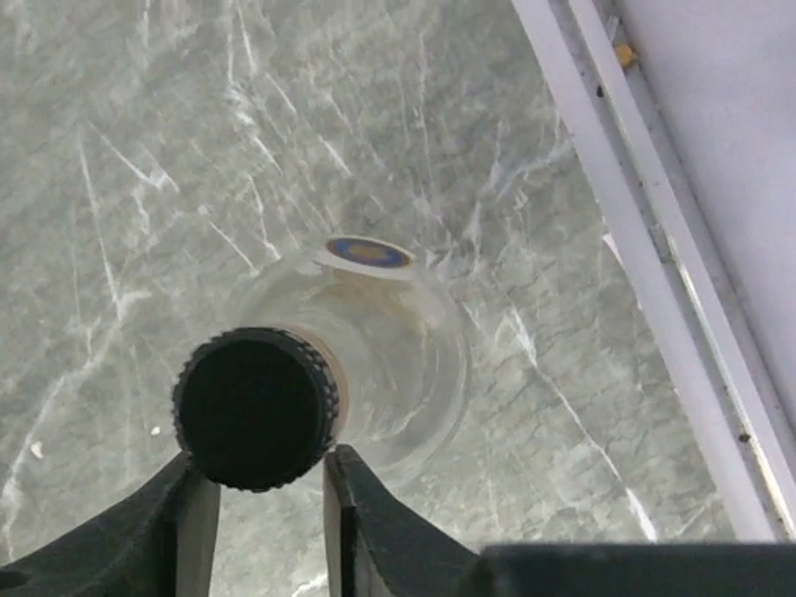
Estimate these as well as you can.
I'm wondering whether the black cap is less wide than 56 mm. (yes/no)
=> yes
I need to know which is nearer the camera, the metal rail or the black cap.
=> the black cap
